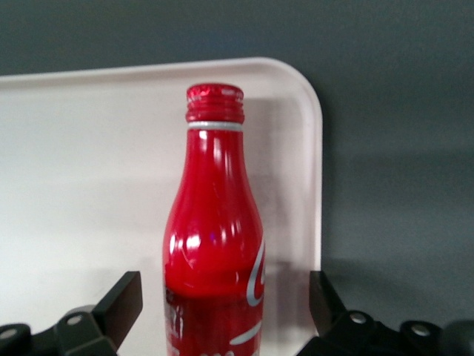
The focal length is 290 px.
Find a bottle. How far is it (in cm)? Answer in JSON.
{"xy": [215, 223], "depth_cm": 13.0}
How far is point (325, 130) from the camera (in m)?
0.164
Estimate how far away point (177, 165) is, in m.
0.177
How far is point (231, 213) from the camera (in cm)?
13.3
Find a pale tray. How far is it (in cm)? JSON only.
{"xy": [89, 147], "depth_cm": 18.6}
